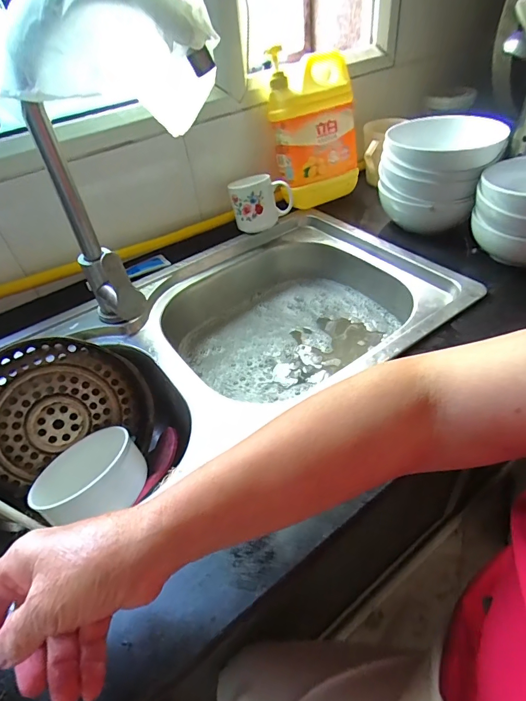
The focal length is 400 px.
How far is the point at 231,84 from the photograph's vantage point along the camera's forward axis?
24.24 inches

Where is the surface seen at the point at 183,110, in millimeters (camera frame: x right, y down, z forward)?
(-87, -264, 438)

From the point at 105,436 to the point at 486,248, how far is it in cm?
59.1

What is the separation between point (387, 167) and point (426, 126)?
12.8 cm

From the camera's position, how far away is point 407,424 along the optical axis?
0.833 ft

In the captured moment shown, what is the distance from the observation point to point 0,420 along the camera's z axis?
0.484 m

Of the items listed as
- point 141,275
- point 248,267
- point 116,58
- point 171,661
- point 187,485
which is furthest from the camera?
point 248,267

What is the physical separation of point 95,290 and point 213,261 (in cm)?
21.2

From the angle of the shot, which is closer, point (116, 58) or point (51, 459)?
point (116, 58)

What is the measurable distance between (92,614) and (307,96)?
717 millimetres

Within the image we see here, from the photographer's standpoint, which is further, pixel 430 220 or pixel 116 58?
pixel 430 220

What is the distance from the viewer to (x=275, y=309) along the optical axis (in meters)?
0.679

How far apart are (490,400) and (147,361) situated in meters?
0.414

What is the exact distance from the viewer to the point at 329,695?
0.412 metres

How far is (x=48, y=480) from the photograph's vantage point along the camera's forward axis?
46.0 centimetres

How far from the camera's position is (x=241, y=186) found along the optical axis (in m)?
0.644

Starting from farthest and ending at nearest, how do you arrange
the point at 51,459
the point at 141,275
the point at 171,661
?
the point at 141,275 > the point at 51,459 > the point at 171,661

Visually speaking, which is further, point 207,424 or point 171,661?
point 207,424

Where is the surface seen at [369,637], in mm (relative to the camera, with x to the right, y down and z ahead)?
(221, 595, 822)

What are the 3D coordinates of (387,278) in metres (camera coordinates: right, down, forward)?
(0.192, -0.110, 0.611)

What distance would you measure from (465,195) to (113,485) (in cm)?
60.3

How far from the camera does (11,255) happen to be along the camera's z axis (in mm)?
568

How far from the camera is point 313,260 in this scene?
701 mm
